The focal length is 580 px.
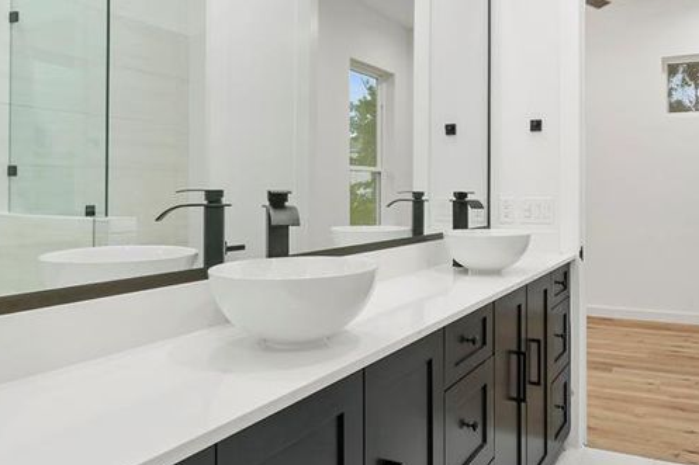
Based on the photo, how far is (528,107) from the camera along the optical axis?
2.58 m

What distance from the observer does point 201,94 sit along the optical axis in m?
1.25

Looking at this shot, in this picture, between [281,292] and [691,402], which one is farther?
[691,402]

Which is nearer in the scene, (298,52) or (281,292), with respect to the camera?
(281,292)

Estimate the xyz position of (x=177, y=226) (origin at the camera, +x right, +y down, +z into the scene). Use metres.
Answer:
(-0.33, -0.02, 1.23)

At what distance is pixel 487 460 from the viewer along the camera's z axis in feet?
5.22

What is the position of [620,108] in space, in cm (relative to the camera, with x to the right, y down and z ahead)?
(236, -108, 466)

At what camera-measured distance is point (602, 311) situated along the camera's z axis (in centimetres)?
481

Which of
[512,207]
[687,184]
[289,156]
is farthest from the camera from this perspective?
[687,184]

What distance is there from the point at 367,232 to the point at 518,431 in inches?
31.8

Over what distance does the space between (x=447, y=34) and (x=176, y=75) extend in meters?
1.43

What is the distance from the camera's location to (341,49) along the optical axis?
1771mm

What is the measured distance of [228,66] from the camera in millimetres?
1321

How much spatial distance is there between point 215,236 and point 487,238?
922mm

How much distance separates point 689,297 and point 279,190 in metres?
4.21

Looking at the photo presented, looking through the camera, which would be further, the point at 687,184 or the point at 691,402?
the point at 687,184

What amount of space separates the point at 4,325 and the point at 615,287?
4740 mm

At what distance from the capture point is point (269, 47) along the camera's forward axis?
4.80 ft

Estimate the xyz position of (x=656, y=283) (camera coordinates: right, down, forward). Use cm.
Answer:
(258, 43, 455)

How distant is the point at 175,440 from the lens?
697mm

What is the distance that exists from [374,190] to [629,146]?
142 inches

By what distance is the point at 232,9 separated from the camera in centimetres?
134

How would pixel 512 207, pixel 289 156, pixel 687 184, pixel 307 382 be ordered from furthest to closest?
pixel 687 184
pixel 512 207
pixel 289 156
pixel 307 382
